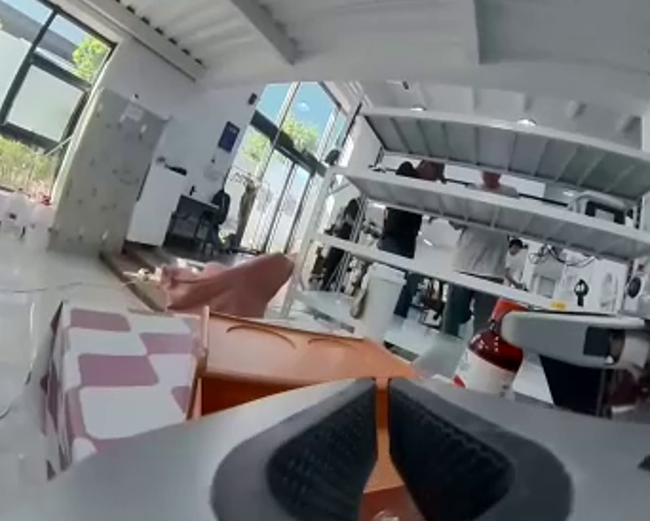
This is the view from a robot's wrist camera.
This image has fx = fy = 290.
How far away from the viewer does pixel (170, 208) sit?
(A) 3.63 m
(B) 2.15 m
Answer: (A) 3.63 m
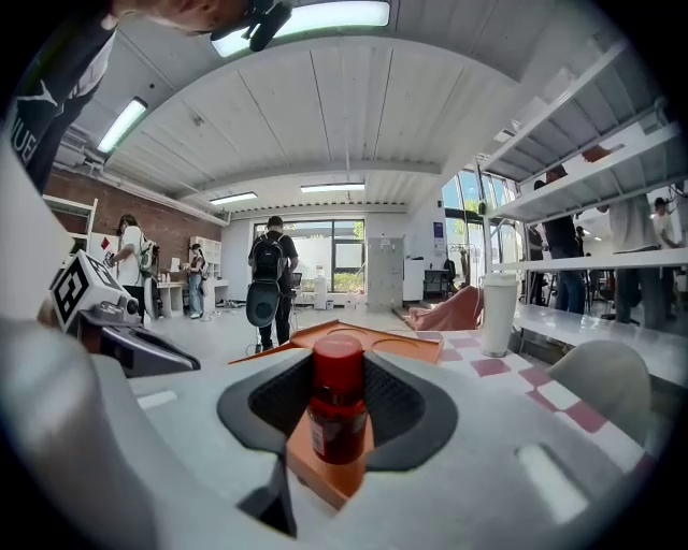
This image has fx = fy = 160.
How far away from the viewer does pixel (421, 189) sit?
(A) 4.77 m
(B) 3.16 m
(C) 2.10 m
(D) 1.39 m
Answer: (B) 3.16 m
